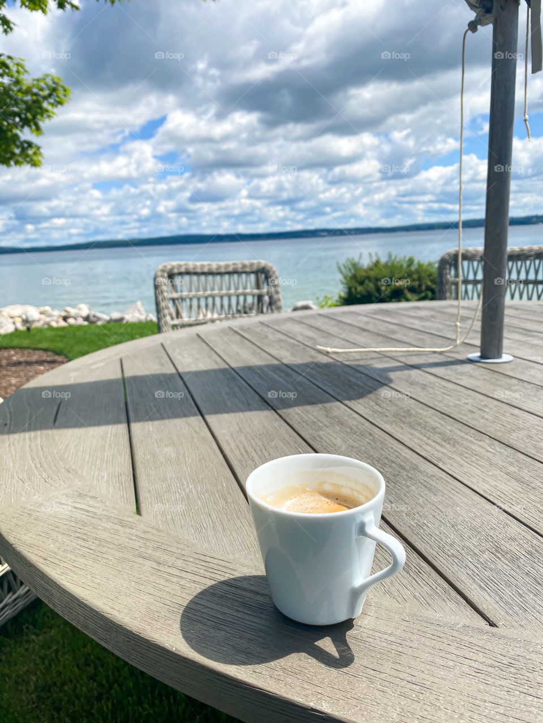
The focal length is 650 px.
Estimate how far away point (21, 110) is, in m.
3.858
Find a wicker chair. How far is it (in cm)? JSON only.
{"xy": [214, 291], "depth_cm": 276.9}
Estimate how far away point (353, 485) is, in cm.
62.9
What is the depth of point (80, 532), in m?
0.750
